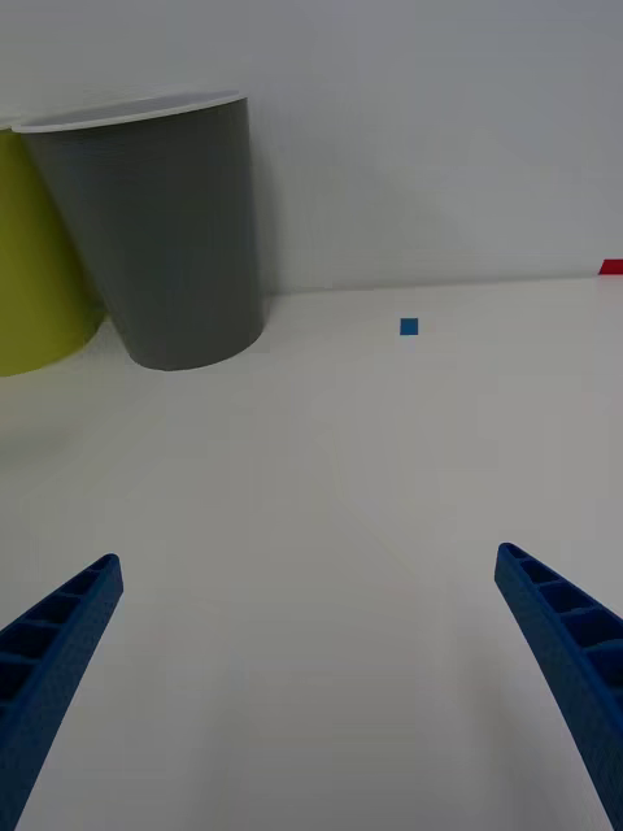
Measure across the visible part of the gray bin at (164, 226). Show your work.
Actual size ≈ 28.9 cm
Edges: (128, 104), (169, 370)
Size in pixels = √((169 - 128)² + (370 - 104)²) = 269 px
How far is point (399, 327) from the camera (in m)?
0.551
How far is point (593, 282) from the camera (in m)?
0.563
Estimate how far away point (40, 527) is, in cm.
39.8
